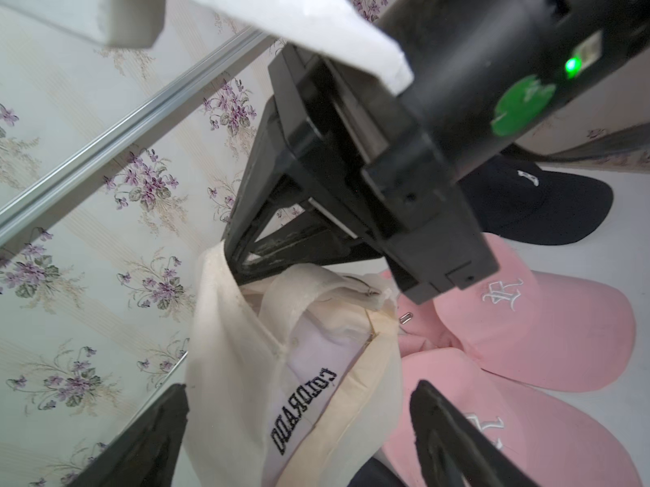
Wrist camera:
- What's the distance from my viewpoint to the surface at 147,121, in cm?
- 41.7 cm
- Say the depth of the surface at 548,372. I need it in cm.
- 35.0 cm
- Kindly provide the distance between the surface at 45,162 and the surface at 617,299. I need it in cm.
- 78.6 cm
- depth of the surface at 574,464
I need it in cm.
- 30.4 cm
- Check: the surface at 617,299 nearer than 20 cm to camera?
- no
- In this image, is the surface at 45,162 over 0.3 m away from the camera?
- yes
